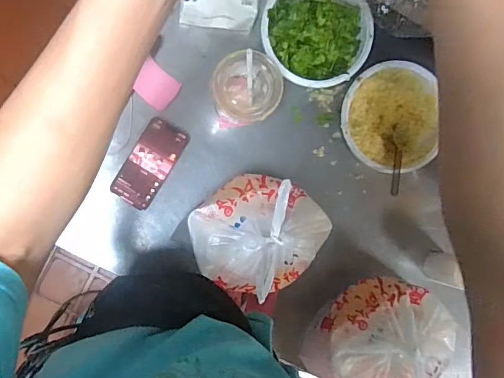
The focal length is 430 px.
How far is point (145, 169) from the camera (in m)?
0.692
